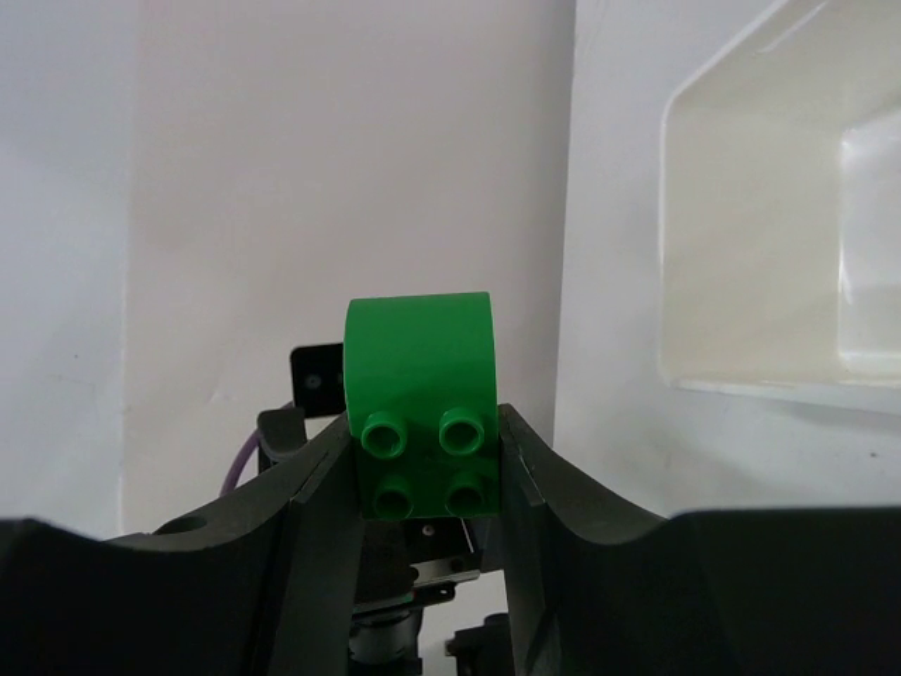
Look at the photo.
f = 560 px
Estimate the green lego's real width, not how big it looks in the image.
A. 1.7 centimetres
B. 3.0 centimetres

B

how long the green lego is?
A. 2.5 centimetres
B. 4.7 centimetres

B

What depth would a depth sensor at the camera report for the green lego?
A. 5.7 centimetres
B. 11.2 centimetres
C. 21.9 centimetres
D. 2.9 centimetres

B

